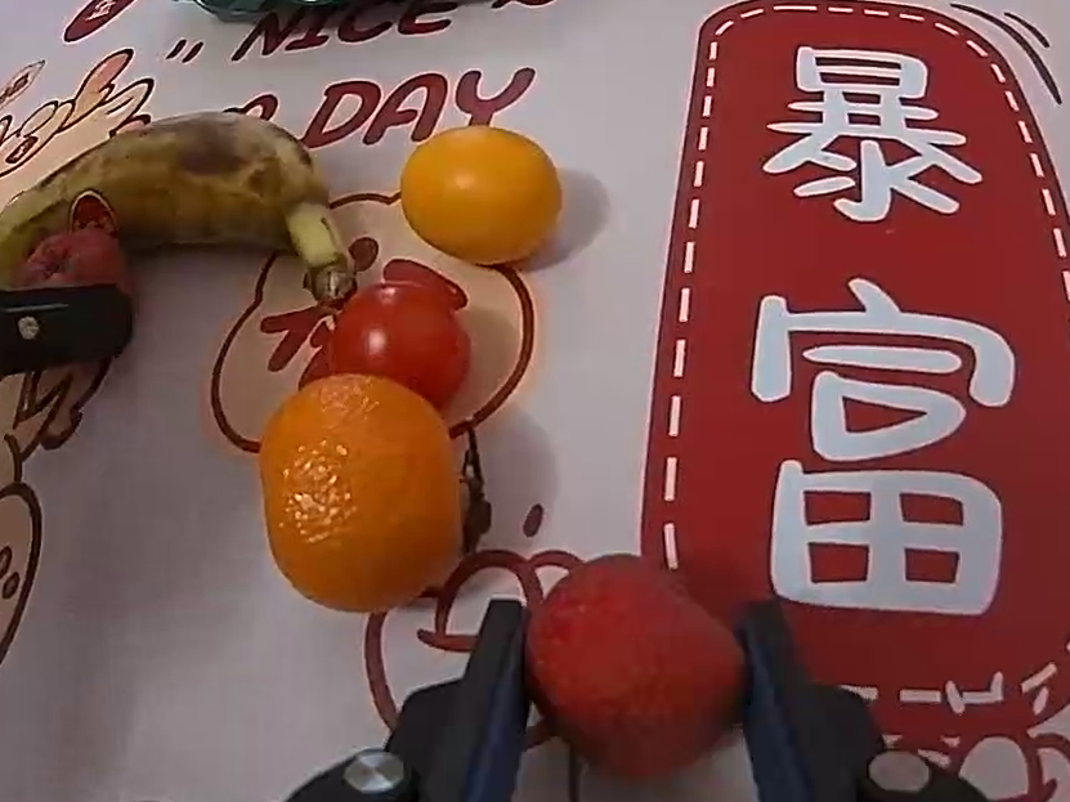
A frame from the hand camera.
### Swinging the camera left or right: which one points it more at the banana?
left

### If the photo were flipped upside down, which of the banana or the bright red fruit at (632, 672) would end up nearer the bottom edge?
the banana

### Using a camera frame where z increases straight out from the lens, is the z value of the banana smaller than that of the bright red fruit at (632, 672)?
no

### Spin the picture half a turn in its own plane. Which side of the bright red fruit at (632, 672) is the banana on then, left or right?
right

